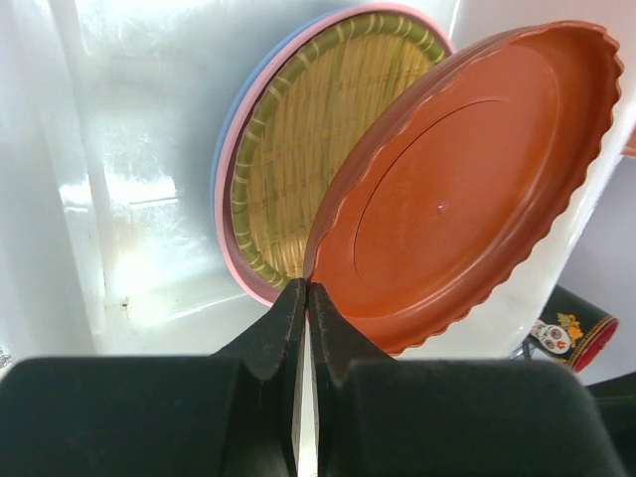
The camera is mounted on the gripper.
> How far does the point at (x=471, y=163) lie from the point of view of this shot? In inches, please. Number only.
6.7
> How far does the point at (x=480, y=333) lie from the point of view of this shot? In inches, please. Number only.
11.8
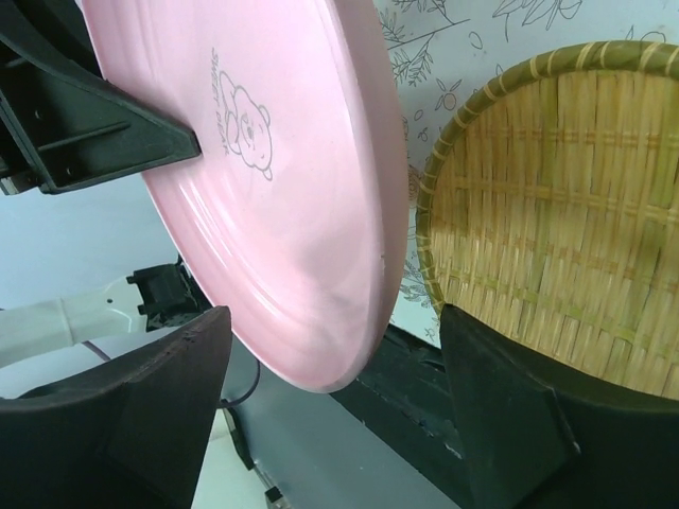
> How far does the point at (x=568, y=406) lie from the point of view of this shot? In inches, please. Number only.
2.6
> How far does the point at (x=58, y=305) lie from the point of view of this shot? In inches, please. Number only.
19.2
